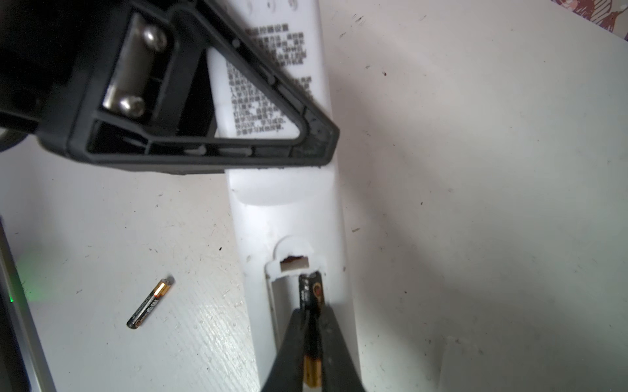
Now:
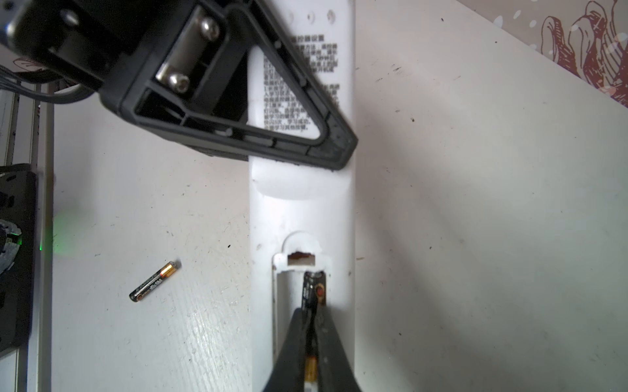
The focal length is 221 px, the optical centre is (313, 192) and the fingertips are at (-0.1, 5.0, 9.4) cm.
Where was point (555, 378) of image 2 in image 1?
[548, 296]
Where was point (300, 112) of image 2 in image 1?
[273, 111]
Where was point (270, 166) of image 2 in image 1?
[250, 173]
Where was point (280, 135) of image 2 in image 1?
[258, 142]
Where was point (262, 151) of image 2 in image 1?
[242, 162]
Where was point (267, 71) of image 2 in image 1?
[231, 70]
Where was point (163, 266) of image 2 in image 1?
[155, 285]
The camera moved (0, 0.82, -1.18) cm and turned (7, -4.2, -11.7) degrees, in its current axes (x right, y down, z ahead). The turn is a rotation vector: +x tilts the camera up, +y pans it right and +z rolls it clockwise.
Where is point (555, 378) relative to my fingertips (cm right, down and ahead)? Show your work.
In image 1: (548, 296)
Lens distortion: small, but non-square pixels can throw off triangulation
Estimated depth ≈ 17.8 cm
Right of the camera ≈ 19.6 cm
Down from the camera ≈ 14.1 cm
From the fingertips = (right, down, depth) - fingertips = (19.6, 14.1, 17.8) - (-0.1, 5.0, 9.4) = (19.7, 9.1, 8.4) cm
Is that point where the fingertips would close? no
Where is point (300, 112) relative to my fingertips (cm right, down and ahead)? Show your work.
In image 1: (273, 111)
Lens distortion: small, but non-square pixels can throw off triangulation
Estimated depth ≈ 9.3 cm
Right of the camera ≈ -0.5 cm
Down from the camera ≈ -3.1 cm
From the fingertips = (right, down, depth) - fingertips = (-0.5, -3.1, 9.3) - (-0.1, 5.0, 9.4) = (-0.4, -8.1, -0.1) cm
Is that point where the fingertips would close? no
